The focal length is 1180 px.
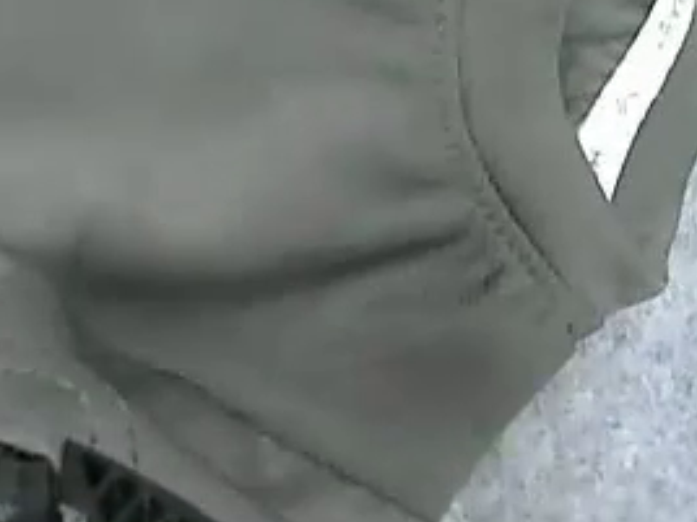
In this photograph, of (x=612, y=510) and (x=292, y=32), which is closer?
(x=292, y=32)

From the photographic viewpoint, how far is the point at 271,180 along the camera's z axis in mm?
191

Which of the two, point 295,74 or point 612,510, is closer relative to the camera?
point 295,74

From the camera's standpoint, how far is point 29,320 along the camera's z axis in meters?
0.171

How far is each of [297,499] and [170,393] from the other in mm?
29

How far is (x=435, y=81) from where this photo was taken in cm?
21.1

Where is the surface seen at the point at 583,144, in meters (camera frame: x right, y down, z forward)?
(0.041, -0.020, 0.220)

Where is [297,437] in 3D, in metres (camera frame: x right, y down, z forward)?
(-0.008, 0.029, 0.196)

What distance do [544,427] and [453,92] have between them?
0.078 meters

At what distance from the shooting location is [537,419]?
250 millimetres

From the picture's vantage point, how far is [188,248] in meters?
0.183

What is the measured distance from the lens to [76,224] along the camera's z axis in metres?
0.176

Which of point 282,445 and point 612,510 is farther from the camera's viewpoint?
point 612,510

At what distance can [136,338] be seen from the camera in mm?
185

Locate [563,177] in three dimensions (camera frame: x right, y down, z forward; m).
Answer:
(0.036, -0.014, 0.214)

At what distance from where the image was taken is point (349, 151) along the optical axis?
19.8cm

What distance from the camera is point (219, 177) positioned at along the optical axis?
18.8 cm

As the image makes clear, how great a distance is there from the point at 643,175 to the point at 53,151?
0.109 metres

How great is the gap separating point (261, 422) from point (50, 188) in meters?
0.052

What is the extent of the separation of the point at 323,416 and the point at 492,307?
0.035 m

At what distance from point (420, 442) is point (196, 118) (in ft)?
0.221
